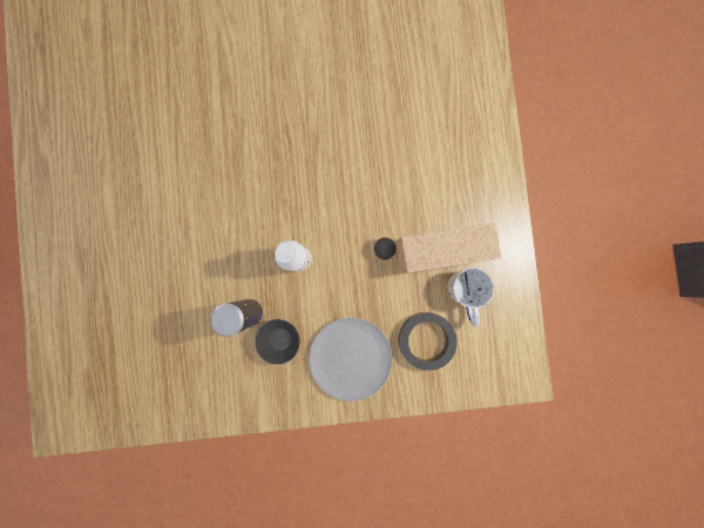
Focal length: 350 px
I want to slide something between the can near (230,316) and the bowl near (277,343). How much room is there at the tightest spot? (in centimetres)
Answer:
1.1
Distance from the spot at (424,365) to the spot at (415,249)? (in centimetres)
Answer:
22.0
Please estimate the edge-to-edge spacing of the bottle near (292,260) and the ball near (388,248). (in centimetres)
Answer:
12.2
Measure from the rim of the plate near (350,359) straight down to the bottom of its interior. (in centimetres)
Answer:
1.0
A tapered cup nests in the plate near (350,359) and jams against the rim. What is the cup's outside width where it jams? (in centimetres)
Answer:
15.4
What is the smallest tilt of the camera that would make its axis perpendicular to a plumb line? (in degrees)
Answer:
88
